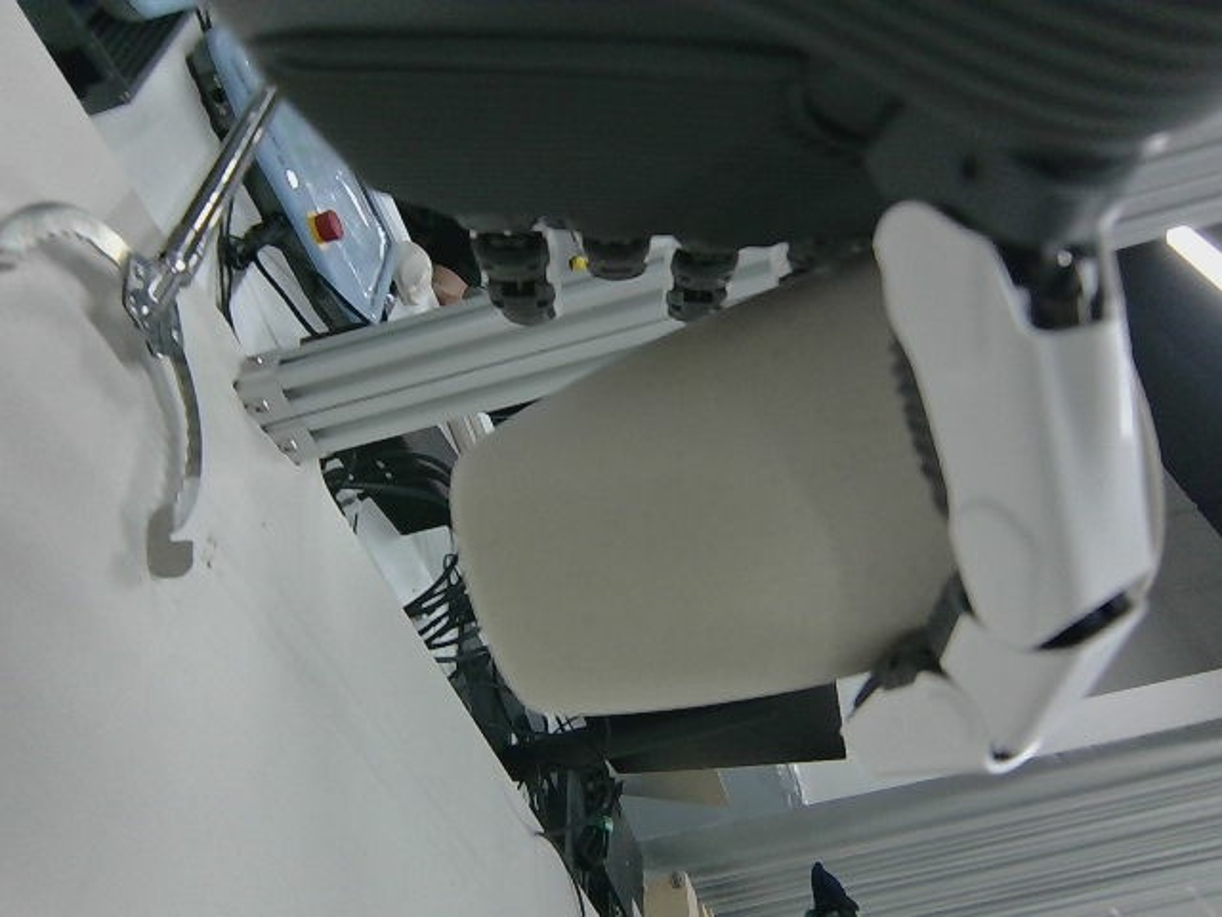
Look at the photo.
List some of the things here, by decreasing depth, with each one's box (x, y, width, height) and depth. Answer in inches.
aluminum profile beam: [237, 250, 540, 212]; 20.7 in
metal hook wrench: [0, 86, 277, 449]; 17.4 in

